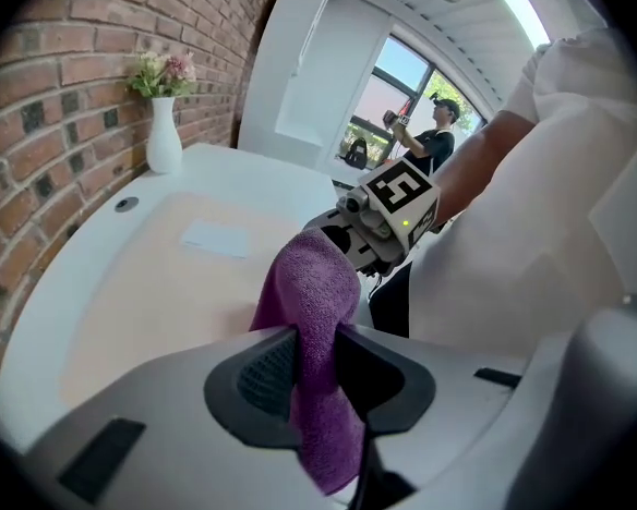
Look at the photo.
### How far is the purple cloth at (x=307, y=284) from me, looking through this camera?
It's about 10.8 cm away.

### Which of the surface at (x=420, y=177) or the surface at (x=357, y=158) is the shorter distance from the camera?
It's the surface at (x=420, y=177).

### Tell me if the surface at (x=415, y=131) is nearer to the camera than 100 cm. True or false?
false

